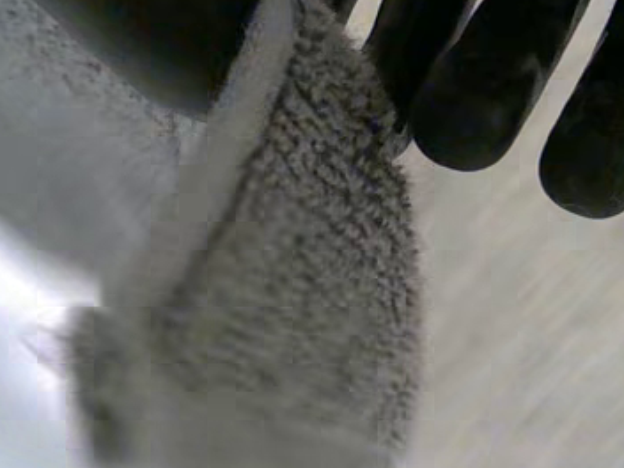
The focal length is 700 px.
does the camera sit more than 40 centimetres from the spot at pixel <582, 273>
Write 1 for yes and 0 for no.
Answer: 1
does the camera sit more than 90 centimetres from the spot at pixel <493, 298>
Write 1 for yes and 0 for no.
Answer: 0
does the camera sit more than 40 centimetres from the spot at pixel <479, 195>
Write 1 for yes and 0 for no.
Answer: 1
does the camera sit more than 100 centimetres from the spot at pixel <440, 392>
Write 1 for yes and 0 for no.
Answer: 0
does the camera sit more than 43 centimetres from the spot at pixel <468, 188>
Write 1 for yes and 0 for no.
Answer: 1
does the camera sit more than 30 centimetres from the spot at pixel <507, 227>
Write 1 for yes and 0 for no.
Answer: 1
